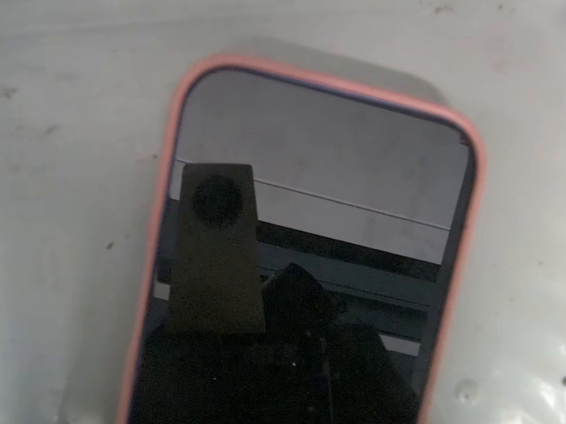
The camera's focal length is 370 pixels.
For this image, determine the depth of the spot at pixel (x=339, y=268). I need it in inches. 3.5 inches
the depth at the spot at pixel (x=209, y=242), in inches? 3.3 inches
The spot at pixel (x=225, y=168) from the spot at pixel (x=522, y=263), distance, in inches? 3.0 inches
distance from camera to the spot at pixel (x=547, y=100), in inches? 3.7 inches
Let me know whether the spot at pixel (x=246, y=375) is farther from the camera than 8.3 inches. No
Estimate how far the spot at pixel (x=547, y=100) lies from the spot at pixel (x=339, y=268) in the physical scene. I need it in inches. 2.3 inches
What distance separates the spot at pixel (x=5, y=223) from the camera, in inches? 3.1 inches
